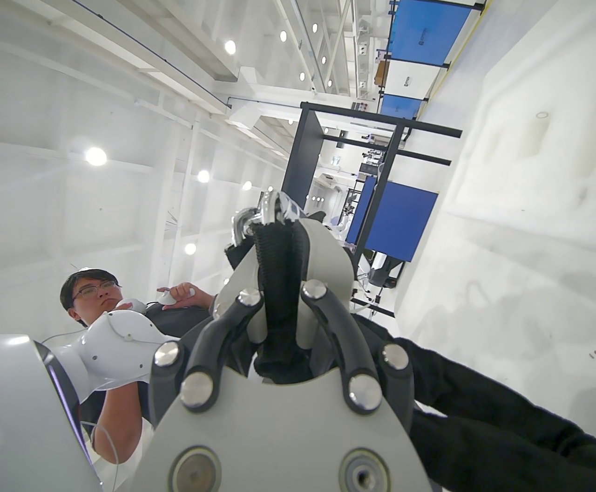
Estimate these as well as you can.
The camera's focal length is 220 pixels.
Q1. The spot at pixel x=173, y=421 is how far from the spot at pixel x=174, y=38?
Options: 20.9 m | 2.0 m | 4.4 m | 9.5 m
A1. 4.4 m

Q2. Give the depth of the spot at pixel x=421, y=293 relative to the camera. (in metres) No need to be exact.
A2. 0.5 m

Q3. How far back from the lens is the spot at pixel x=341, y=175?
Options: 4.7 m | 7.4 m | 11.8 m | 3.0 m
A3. 4.7 m

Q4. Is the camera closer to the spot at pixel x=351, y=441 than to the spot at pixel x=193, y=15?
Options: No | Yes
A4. Yes

